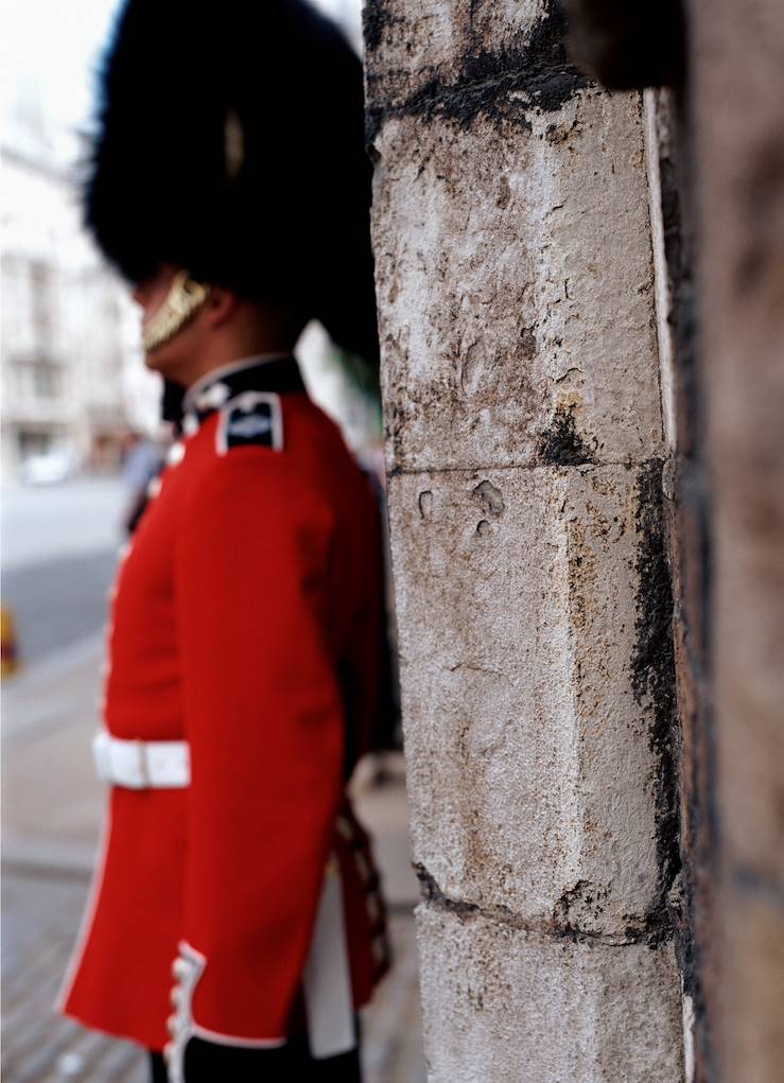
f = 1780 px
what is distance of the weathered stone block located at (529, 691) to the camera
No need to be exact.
152 centimeters
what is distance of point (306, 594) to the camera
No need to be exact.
175 centimeters
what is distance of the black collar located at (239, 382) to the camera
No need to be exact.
197 centimeters
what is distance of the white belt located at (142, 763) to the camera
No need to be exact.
189 centimeters
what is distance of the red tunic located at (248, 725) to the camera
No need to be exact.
172 centimeters
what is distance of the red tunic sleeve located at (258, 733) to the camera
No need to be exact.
172 centimeters
